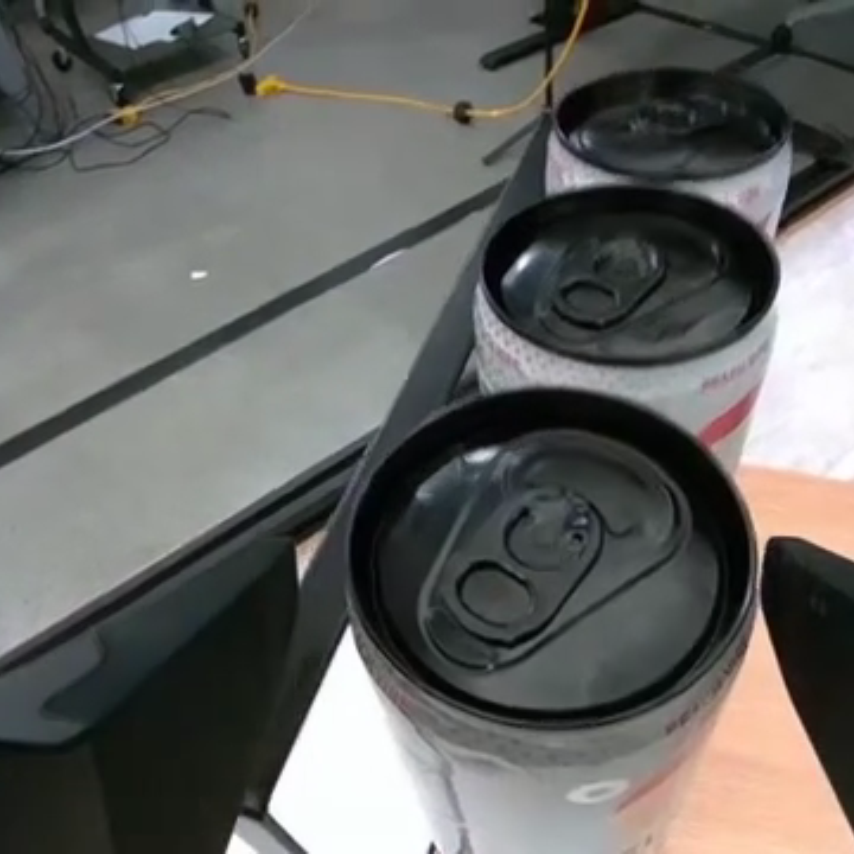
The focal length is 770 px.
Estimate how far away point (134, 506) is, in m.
1.574
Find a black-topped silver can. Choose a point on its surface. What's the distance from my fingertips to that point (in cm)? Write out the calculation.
Where the fingertips would meet: at (524, 570), depth ≈ 11.0 cm
Black-topped silver can: at (553, 544), depth ≈ 10.4 cm
Ahead = object depth − fingertip depth = 10.4 − 11.0 = -0.6 cm
Right of the fingertips ≈ 0.4 cm
Down from the fingertips ≈ -0.4 cm
Straight-line distance = √(ahead² + right² + down²) = √((-0.6)² + 0.4² + (-0.4)²) = 0.8 cm
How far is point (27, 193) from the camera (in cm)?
251.5
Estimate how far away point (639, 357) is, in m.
0.130
